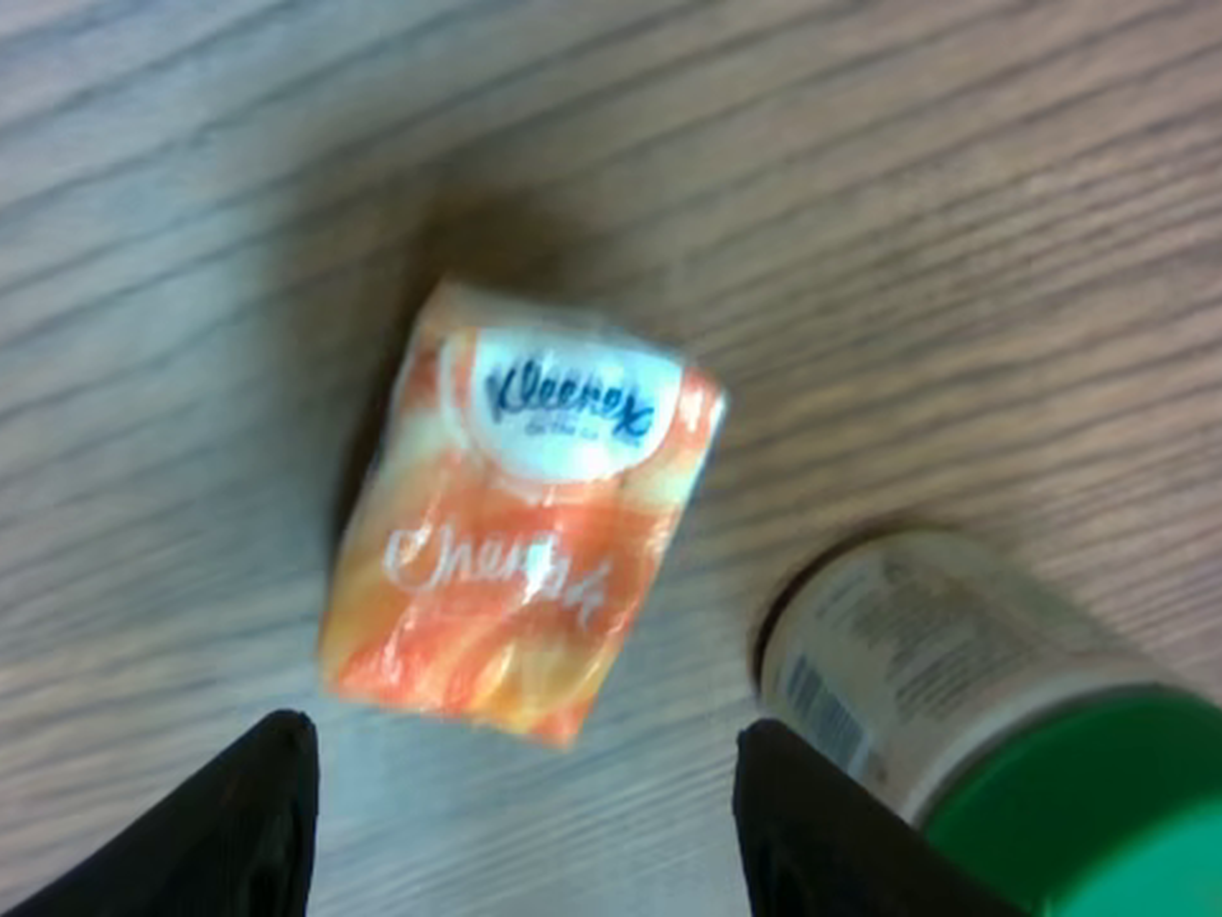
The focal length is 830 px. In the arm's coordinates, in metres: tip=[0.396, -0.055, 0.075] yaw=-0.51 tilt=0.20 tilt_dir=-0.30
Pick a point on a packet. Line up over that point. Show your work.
Packet: pixel (556, 419)
Spot straight below the gripper: (481, 565)
Offset right in the picture: about 0.012 m
Offset up in the picture: about 0.025 m
Picture right, in the arm's axes = (cos(yaw), sin(yaw)) = (cos(-0.51), sin(-0.51)) = (0.873, -0.488)
Picture up, in the arm's axes = (-sin(yaw), cos(yaw)) = (0.488, 0.873)
Move = offset right * picture right + offset up * picture up = 0.012 * (0.873, -0.488) + 0.025 * (0.488, 0.873) = (0.023, 0.016) m
Goal = tip + move = (0.396, -0.055) + (0.023, 0.016) = (0.419, -0.039) m
Distance to move = sqrt(0.023^2 + 0.016^2) = 0.028 m
Lined up before the move (within 0.02 m)? 0.028 >= 0.02, so no
